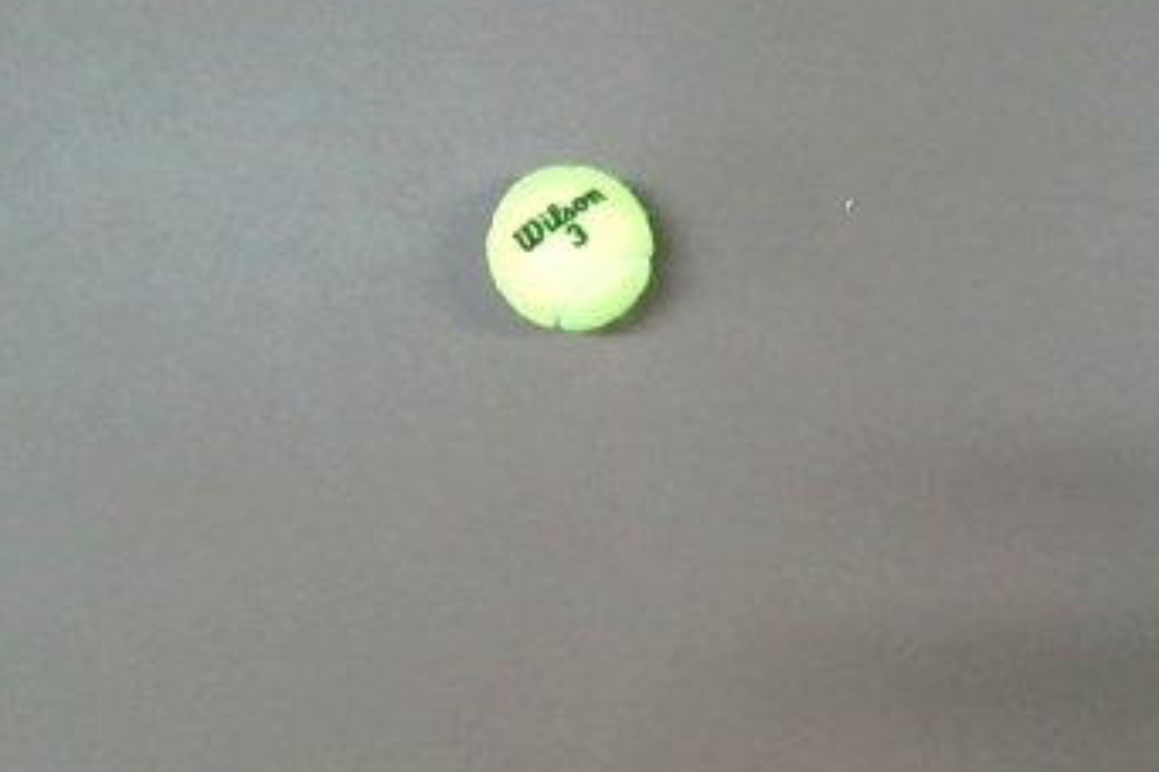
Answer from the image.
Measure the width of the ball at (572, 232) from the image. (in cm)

Approx. 6.7 centimeters.

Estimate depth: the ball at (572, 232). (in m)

Approx. 0.528 meters.

